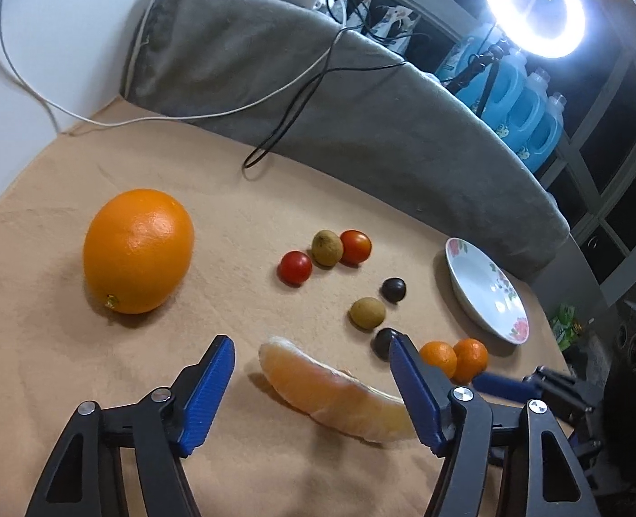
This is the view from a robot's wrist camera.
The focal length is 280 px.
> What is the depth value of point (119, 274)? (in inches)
roughly 4.1 inches
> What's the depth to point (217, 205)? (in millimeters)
roughly 225 millimeters
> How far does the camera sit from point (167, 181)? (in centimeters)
roughly 21.4 centimeters
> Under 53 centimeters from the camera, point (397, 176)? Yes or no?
yes
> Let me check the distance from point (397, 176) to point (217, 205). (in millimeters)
roughly 254 millimeters
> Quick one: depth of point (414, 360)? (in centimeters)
roughly 9.5 centimeters
